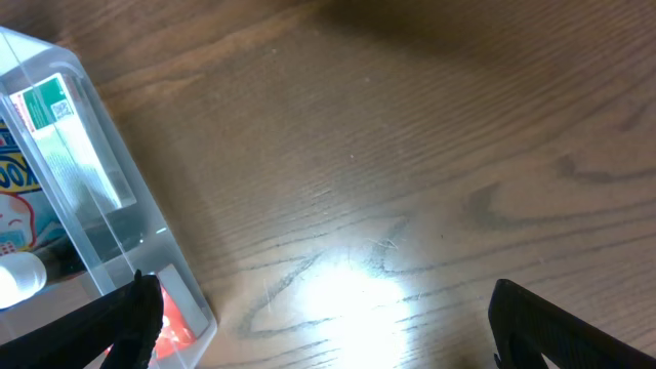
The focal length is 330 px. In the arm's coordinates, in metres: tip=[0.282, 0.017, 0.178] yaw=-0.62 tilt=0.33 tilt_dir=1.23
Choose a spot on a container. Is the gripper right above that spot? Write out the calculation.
Container: pixel (59, 126)
Going straight down, the gripper lands at: (347, 199)
Error right in the image ~ -0.234 m
Error up in the image ~ 0.061 m
Image right, in the arm's axes = (cos(yaw), sin(yaw)) = (cos(-0.62), sin(-0.62)) = (0.814, -0.581)
Image up, in the arm's axes = (-sin(yaw), cos(yaw)) = (0.581, 0.814)
Move = error right * image right + error up * image up = -0.234 * (0.814, -0.581) + 0.061 * (0.581, 0.814) = (-0.155, 0.186) m
Target = tip + move = (0.282, 0.017) + (-0.155, 0.186) = (0.127, 0.203) m
Length of the move = sqrt((-0.155)**2 + 0.186**2) = 0.242 m
Lined up (within 0.02 m)? 0.242 >= 0.02, so no
